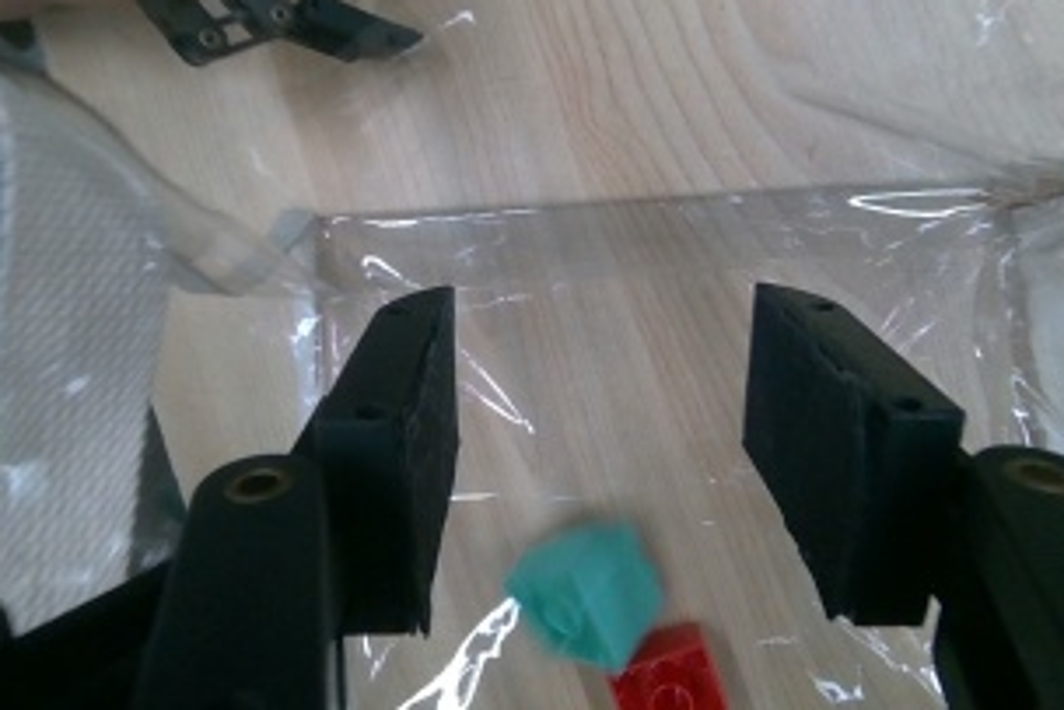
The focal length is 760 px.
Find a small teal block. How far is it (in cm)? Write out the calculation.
Pixel: (582, 582)
Opposite edges: (559, 536), (625, 667)
Apparent span = √((625 − 559)² + (667 − 536)²) = 147 px
Real span ≈ 4.4 cm
Distance from the camera = focal length × real span / apparent span = 760 × 4.4 / 147 = 22.7 cm
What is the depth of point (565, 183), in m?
0.258
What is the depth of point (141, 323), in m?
0.133
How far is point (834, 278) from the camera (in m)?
0.248
